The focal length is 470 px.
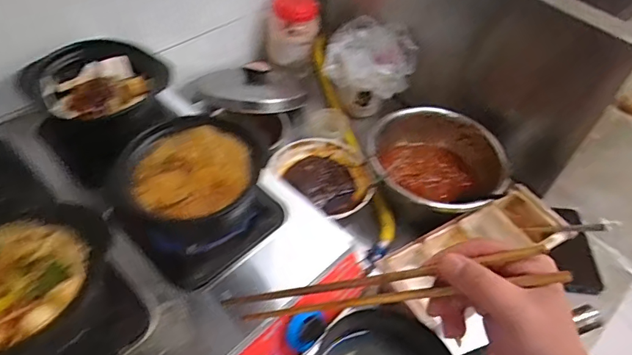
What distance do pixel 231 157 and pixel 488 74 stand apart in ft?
2.08

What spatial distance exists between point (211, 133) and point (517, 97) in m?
0.65

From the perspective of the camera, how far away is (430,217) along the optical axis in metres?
0.78

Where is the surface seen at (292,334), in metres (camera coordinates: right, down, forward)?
(-0.029, 0.192, 0.574)

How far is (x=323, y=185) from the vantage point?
0.78 m

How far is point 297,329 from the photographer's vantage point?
1.890ft

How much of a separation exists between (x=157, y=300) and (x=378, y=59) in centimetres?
60.2

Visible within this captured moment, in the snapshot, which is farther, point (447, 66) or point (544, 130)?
point (447, 66)

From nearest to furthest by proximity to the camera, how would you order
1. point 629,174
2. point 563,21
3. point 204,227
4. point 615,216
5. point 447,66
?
point 204,227 → point 563,21 → point 615,216 → point 447,66 → point 629,174

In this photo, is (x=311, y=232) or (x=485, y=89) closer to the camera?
(x=311, y=232)

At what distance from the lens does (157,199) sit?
1.800 feet

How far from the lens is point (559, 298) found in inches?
12.93

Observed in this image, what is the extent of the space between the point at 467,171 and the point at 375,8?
405mm

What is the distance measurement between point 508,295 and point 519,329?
0.084ft

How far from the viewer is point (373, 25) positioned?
35.37 inches

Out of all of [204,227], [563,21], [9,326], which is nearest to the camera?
[9,326]

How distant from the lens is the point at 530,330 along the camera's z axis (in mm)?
323

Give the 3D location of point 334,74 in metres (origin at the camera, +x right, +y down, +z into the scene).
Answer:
(0.034, -0.193, 0.875)

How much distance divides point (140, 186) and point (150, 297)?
13.5 cm

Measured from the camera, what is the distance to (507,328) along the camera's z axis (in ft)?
1.09

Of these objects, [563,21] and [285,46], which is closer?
[563,21]

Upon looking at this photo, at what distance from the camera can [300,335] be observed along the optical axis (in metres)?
0.58

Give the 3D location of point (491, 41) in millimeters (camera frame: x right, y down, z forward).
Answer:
(345, -268, 924)
